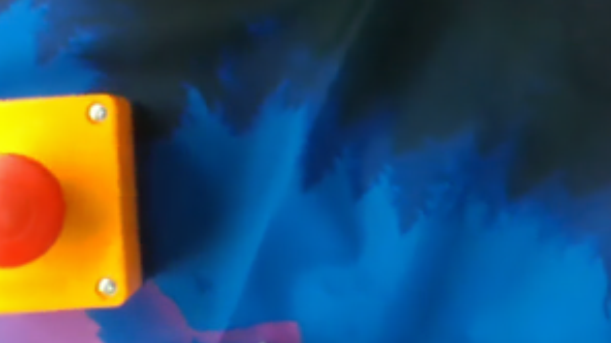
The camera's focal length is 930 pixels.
- So how far away from us is pixel (451, 182) in this picture?
- 15.9 in
- Between pixel (451, 9) and pixel (46, 259), which is further from where the shot was taken?
- pixel (451, 9)
- Tell me the distance between the camera and pixel (372, 304).
- 16.0 in
- Is the separation between pixel (506, 44) and the camera under 7 in?
- no
- What's the camera's distance to pixel (21, 189)?
- 12.7 in
